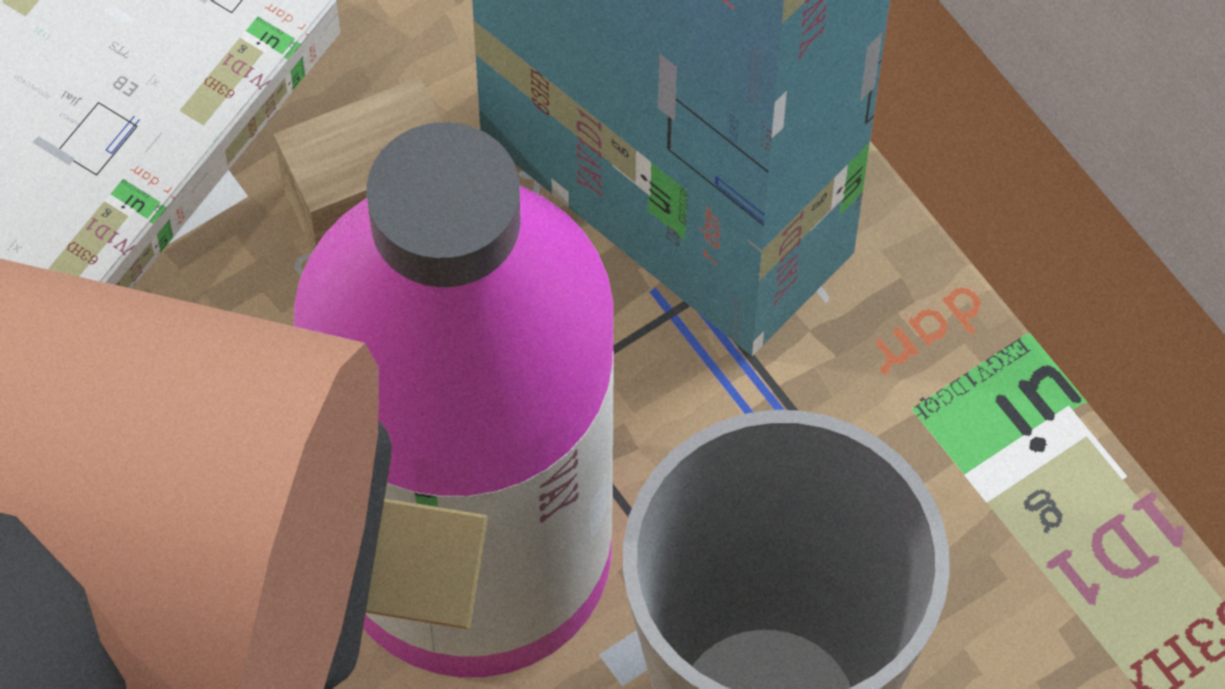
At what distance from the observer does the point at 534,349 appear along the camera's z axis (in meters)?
0.73

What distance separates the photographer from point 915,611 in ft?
2.56

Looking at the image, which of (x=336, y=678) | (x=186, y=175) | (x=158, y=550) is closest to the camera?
(x=158, y=550)

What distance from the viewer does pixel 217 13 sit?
3.004ft

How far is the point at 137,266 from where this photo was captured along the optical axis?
89.7 centimetres

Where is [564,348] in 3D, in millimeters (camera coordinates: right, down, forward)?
(-10, 1, 739)

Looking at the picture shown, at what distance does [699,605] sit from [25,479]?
1.201 feet

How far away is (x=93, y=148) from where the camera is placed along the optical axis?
89.9 cm

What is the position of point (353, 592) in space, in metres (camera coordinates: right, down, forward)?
(-0.047, 0.045, 0.651)

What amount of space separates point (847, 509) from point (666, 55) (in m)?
0.11

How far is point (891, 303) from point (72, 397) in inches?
17.16

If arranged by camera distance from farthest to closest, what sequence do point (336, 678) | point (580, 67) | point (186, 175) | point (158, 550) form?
point (186, 175) > point (580, 67) > point (336, 678) > point (158, 550)

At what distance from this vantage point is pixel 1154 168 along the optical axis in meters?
1.63

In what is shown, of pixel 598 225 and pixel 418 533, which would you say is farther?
pixel 598 225

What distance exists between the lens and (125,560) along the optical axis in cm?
48.1

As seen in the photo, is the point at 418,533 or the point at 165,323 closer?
the point at 165,323

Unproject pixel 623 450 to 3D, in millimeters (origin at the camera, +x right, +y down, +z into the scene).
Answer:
(3, 26, 883)

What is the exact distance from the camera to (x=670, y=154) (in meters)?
0.84

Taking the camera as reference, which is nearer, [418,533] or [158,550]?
[158,550]

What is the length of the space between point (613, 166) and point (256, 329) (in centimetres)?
36.5

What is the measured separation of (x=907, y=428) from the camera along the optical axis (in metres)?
0.89

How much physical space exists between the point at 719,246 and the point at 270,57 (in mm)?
133

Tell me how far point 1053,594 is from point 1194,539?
0.04 metres
